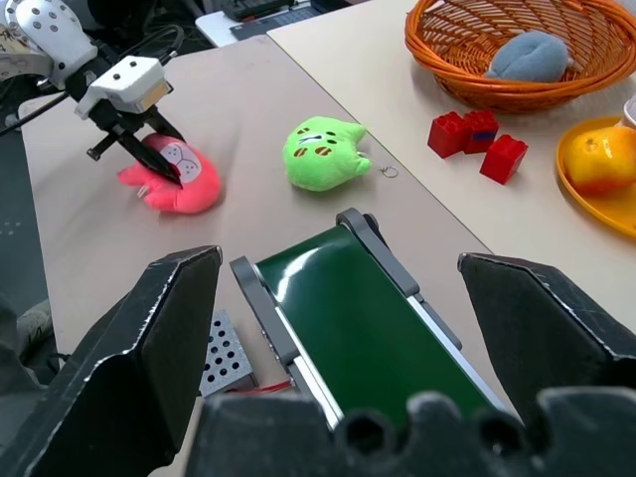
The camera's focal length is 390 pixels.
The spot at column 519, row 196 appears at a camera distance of 41.5 cm.
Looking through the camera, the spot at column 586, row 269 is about 35.8 cm away.
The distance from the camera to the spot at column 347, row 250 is 30.4 cm.
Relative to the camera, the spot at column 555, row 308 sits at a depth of 6.7 cm.
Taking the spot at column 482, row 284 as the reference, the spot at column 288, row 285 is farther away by 19.4 cm.
